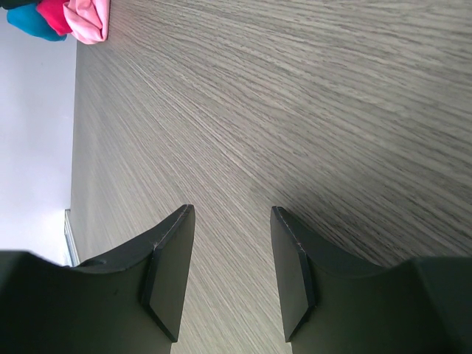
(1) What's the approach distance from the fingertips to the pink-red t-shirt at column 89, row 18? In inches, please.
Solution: 12.3 inches in the pointing direction.
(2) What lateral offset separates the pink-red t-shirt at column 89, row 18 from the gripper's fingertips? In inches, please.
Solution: From here, 7.5 inches to the left.
